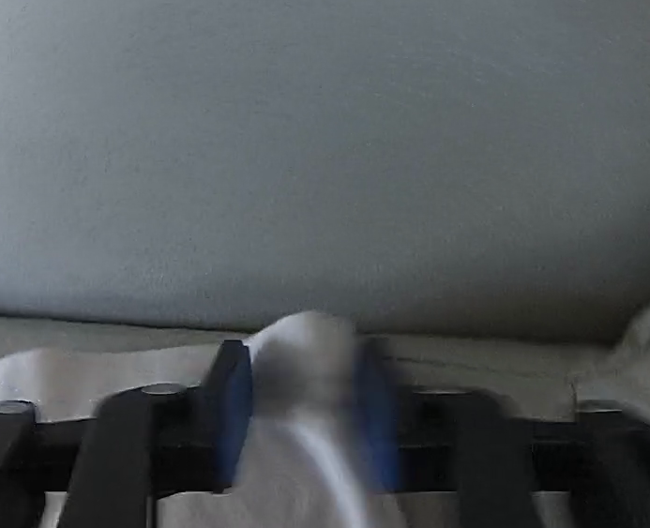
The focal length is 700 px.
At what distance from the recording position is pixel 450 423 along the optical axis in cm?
9.2

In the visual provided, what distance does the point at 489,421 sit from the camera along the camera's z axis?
0.090m

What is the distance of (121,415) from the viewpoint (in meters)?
0.089

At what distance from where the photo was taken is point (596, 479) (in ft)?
0.252

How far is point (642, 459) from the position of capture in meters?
0.080
